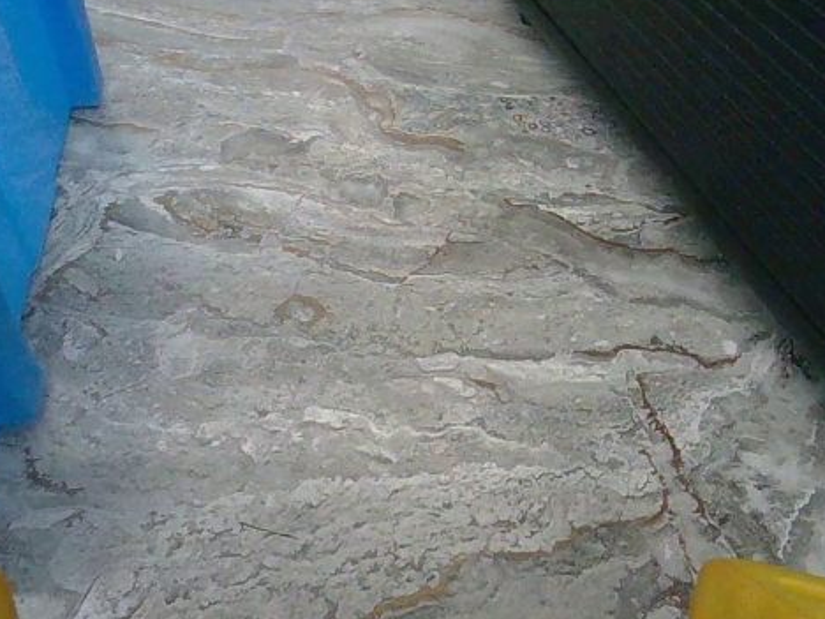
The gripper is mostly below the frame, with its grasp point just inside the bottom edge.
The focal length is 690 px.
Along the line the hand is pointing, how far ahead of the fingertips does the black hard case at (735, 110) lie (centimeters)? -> Something like 12.6 centimeters.
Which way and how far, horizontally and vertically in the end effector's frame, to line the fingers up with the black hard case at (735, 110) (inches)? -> Go 4.2 inches right and 1.9 inches up.
